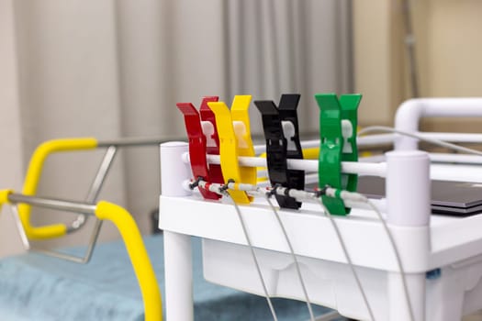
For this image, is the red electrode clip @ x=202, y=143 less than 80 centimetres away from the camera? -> No
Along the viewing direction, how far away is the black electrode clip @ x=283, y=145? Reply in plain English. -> Looking through the camera, the black electrode clip @ x=283, y=145 is about 113.6 centimetres away.
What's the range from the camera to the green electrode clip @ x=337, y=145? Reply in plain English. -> Looking through the camera, the green electrode clip @ x=337, y=145 is about 109.3 centimetres away.
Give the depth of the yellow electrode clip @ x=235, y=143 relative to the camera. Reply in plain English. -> The yellow electrode clip @ x=235, y=143 is at a depth of 119.3 centimetres.
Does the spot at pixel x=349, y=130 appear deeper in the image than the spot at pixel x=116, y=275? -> No
